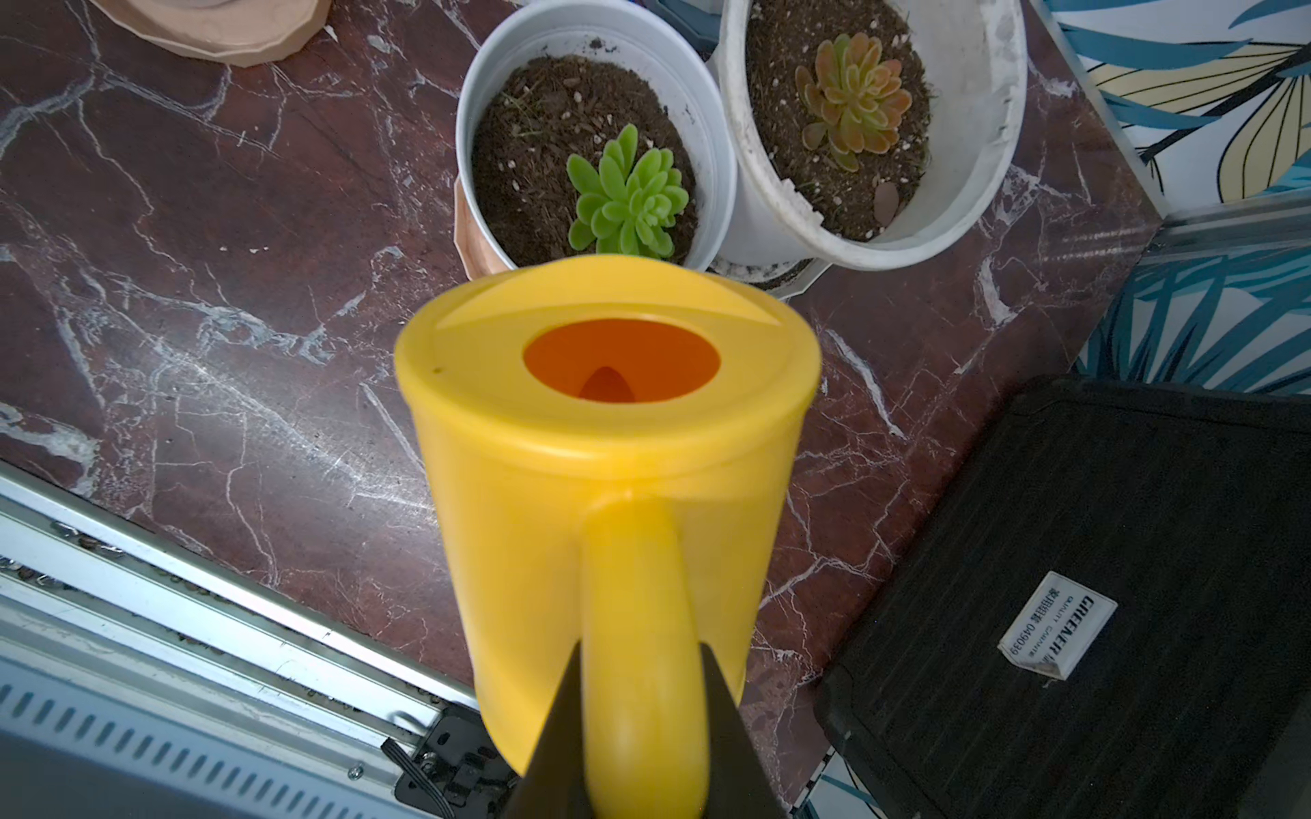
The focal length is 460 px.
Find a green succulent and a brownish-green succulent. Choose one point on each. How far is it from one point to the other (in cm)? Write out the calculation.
Green succulent: at (630, 197), depth ≈ 21.8 cm
Brownish-green succulent: at (857, 97), depth ≈ 23.8 cm
Offset across the image ≈ 13.0 cm
Depth offset = 23.8 − 21.8 = 2.0 cm
Distance = √(offset across the image² + depth offset²) = √(13.0² + 2.0²) = 13.2 cm
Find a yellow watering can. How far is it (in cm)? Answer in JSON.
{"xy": [598, 445], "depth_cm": 7.0}
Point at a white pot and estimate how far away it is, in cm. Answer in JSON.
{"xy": [543, 35], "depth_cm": 21.2}
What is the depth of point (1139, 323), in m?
0.51
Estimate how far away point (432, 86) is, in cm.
29.2
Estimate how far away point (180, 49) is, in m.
0.25
